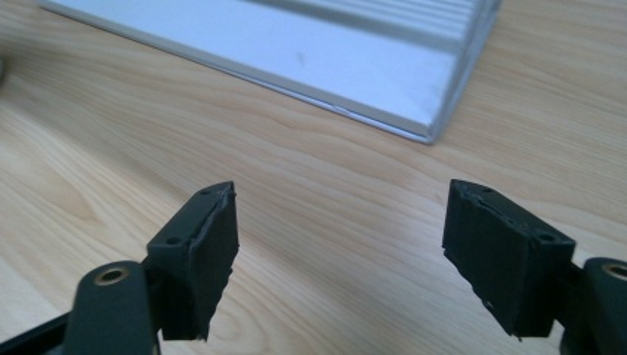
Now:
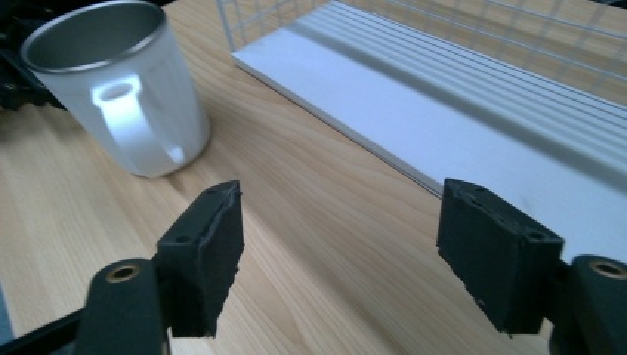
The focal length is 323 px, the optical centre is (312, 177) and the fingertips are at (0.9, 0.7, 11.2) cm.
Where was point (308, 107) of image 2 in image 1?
[117, 29]
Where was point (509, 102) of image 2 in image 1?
out of view
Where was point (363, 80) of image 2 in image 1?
out of view
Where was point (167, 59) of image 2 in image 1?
out of view
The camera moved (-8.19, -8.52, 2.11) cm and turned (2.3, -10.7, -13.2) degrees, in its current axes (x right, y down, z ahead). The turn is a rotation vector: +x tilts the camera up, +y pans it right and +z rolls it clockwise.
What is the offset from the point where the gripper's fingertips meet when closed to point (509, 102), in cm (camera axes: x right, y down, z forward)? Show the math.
Same point in image 1: out of view, so can't triangulate
Depth by eye ~ 25.3 cm
Right of the camera ~ 15.6 cm
Down from the camera ~ -5.9 cm
From the fingertips = (right, down, depth) - fingertips = (15.6, -5.9, 25.3) - (0.9, 0.7, 11.2) = (14.7, -6.6, 14.1) cm
Between the fingers? no
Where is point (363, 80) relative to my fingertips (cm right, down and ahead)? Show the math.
Same point in image 1: out of view, so can't triangulate
Depth by eye ~ 28.5 cm
Right of the camera = (x - centre x) * depth / focal length = (363 - 312) * 28.5 / 323 = 4.5 cm
Down from the camera = (y - centre y) * depth / focal length = (80 - 177) * 28.5 / 323 = -8.6 cm
From the fingertips = (right, down, depth) - fingertips = (4.5, -8.6, 28.5) - (0.9, 0.7, 11.2) = (3.6, -9.3, 17.3) cm
Between the fingers? no
